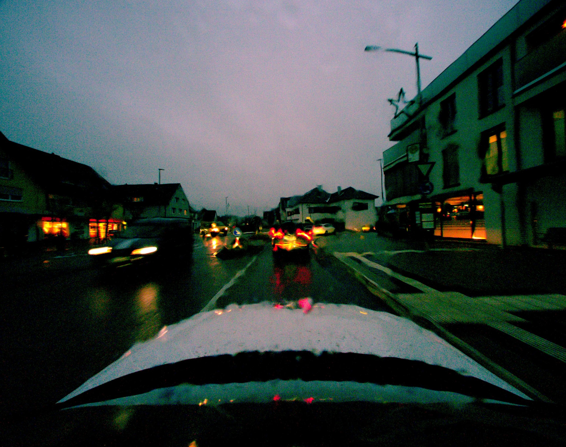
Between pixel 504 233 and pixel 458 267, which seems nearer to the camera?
pixel 458 267

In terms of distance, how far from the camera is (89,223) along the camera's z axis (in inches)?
1165

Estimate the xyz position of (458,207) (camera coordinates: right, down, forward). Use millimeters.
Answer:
(10323, -902, 12769)

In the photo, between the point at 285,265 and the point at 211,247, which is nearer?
the point at 285,265

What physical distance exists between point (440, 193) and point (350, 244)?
6.81m

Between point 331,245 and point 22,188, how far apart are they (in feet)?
105

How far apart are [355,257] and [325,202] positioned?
48.7 meters

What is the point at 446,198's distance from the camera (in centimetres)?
1410

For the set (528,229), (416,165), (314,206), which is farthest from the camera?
(314,206)

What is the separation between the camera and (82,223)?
28447 millimetres

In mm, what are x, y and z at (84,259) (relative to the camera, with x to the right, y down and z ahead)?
(-8533, 1561, 8921)

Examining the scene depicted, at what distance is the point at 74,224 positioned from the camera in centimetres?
2734

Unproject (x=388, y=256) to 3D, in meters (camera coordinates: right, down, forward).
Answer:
(3.91, 1.30, 8.18)

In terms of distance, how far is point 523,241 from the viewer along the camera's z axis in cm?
916

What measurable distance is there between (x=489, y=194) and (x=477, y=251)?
4.70 m

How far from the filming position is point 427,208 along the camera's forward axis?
15.1 metres

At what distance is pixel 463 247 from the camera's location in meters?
9.44

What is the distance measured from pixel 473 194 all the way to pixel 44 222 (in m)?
40.0

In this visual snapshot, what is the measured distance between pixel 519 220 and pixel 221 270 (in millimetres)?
12850

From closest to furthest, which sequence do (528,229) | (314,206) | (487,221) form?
(528,229) < (487,221) < (314,206)

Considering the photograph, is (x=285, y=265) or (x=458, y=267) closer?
(x=458, y=267)

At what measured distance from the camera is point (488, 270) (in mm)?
5331

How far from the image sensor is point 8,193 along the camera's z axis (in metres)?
21.0
